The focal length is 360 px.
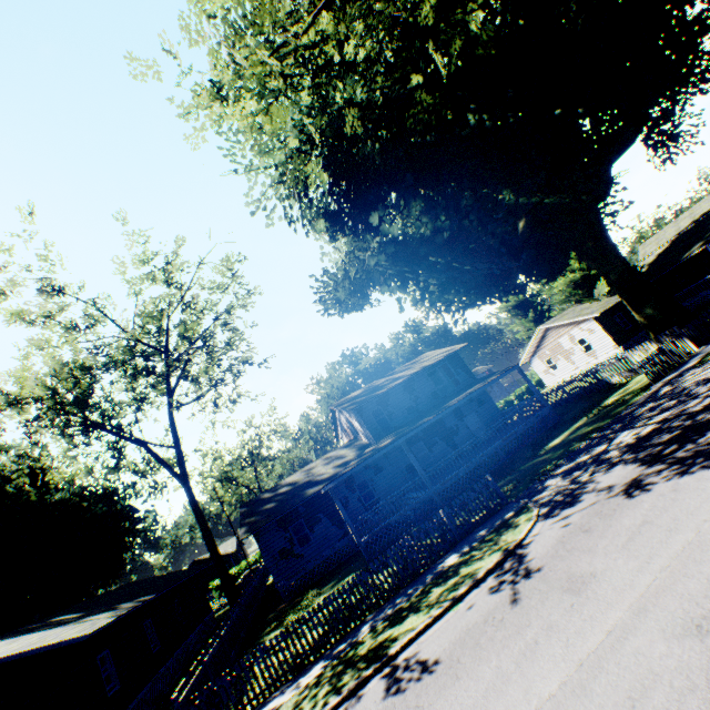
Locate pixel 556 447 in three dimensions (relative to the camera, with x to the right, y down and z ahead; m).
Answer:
(9.99, 4.59, 17.61)

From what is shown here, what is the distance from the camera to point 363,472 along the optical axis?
25.0 meters

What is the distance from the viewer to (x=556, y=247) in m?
27.0

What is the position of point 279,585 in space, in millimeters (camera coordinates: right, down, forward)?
(-4616, 13982, 21562)

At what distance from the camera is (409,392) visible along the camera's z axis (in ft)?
91.8

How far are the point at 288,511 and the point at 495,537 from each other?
1549 cm

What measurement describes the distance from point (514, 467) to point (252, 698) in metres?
14.9

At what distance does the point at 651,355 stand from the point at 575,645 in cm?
1751

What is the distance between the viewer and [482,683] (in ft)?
20.2

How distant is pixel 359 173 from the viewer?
19.2m

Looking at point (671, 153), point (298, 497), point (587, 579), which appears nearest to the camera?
point (587, 579)

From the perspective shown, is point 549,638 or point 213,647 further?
point 213,647

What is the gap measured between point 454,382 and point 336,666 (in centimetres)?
2220

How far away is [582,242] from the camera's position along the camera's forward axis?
22.7 m

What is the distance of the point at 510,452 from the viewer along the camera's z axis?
2322 cm

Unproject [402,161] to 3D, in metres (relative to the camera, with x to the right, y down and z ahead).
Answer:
(2.46, -10.10, 18.52)

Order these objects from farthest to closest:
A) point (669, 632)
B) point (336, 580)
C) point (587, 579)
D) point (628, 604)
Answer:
point (336, 580) → point (587, 579) → point (628, 604) → point (669, 632)

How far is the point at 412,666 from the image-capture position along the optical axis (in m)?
7.87

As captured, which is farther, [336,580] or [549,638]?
[336,580]

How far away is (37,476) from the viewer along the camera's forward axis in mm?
36781

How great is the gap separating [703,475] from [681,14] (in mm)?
29627

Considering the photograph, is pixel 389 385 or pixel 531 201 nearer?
pixel 531 201

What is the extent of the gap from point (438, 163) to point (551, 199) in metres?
6.61
